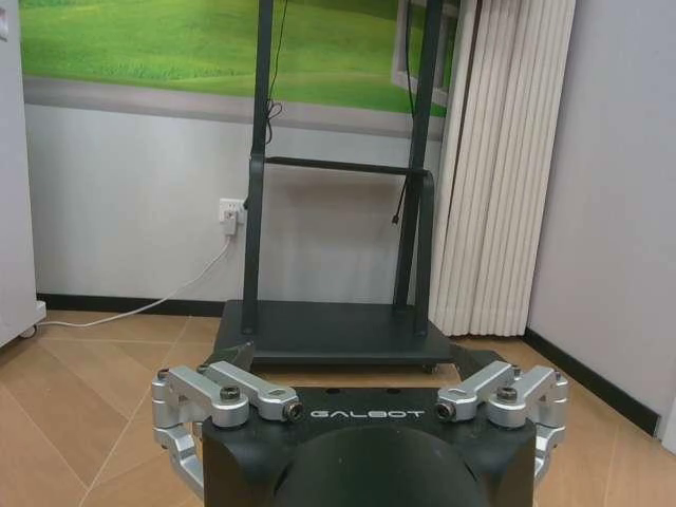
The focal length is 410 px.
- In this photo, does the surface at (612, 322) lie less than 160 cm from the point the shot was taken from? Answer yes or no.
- yes
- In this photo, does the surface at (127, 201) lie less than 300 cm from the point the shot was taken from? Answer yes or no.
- yes
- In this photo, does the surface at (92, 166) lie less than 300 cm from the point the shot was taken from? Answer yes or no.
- yes
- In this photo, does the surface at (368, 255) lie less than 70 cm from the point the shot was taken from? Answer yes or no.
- no
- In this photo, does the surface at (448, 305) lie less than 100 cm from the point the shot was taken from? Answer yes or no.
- no
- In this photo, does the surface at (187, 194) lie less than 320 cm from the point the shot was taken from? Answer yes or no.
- yes
